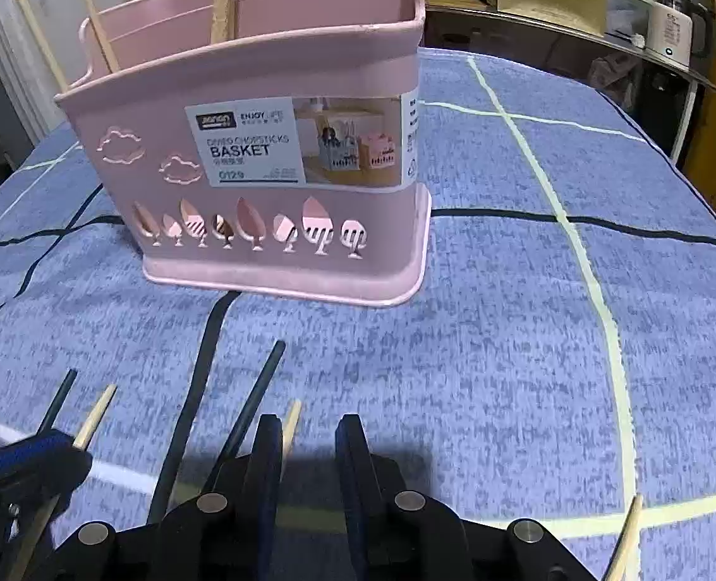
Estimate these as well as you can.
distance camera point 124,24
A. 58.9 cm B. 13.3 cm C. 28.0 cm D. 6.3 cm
B
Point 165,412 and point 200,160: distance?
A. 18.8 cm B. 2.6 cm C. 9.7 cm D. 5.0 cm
C
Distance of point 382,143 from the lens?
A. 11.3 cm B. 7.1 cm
A
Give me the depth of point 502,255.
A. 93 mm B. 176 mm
B
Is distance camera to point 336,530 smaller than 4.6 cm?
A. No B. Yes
A
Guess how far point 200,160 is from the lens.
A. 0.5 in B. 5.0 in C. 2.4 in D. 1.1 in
B
